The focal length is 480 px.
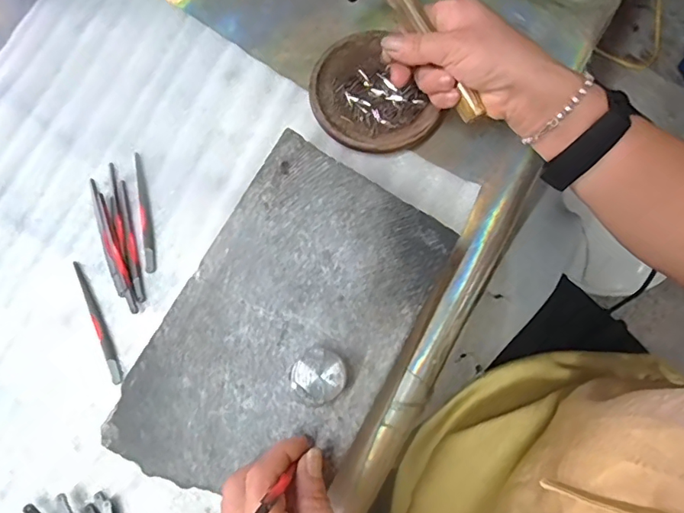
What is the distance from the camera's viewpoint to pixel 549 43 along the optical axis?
0.460m

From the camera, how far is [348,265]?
1.123 feet

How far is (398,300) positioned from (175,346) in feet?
0.508

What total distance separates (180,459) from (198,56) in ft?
1.086

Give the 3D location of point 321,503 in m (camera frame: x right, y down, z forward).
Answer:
(-0.012, 0.140, 0.274)

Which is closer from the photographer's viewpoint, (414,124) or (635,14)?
(414,124)

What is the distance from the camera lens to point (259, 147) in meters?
0.404

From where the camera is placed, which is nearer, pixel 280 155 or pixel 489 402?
pixel 280 155

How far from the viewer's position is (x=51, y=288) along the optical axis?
38.3 cm

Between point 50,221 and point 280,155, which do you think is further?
point 50,221

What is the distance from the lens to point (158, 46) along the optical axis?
0.430 meters

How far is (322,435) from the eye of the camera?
0.320 m

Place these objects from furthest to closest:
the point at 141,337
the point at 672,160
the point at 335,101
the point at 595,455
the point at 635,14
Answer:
the point at 635,14, the point at 335,101, the point at 141,337, the point at 672,160, the point at 595,455

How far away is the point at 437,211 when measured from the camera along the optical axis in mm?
416

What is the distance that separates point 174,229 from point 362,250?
0.163 m

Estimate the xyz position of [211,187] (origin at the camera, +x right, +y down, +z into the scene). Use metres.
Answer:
(-0.110, -0.058, 0.406)

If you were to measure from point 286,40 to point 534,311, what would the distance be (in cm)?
35.3

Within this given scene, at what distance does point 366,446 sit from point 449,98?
0.277m

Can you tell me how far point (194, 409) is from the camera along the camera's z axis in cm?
31.8

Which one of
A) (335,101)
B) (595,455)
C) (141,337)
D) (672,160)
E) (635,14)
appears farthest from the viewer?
(635,14)

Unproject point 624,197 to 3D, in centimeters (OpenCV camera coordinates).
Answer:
(20.8, -4.4, 35.6)

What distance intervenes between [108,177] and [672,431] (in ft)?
1.382

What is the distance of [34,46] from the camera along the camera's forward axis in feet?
1.405
